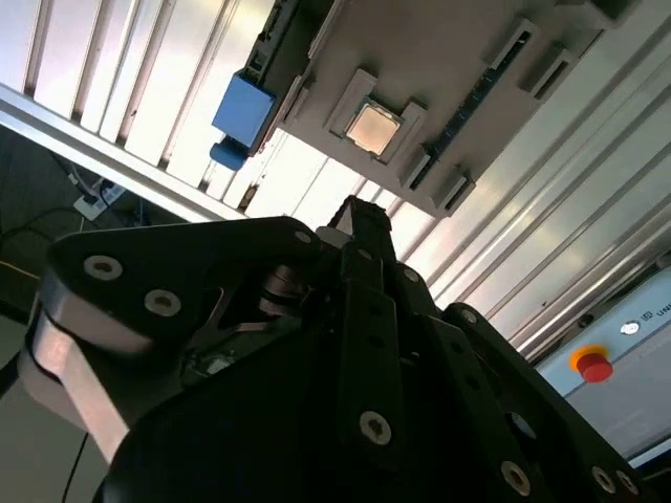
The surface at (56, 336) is 29.8cm above the work surface.
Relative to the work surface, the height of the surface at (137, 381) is 30.3cm.
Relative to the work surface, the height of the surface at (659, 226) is 0.0cm.
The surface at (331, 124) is 1.8cm above the work surface.
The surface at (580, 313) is 0.0cm above the work surface.
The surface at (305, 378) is 29.6cm above the work surface.
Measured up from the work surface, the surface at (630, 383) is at 3.8cm.
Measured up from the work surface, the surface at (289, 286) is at 26.0cm.
